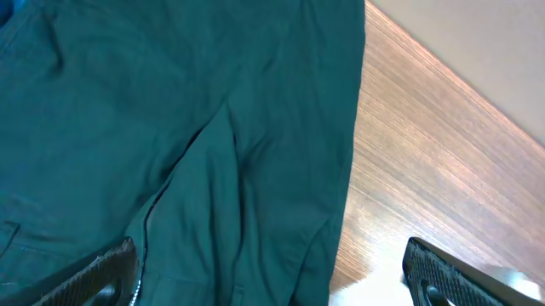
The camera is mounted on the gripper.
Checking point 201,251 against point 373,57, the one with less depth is point 201,251.
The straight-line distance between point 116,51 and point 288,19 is 21.5 centimetres.
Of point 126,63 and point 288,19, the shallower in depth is point 126,63.
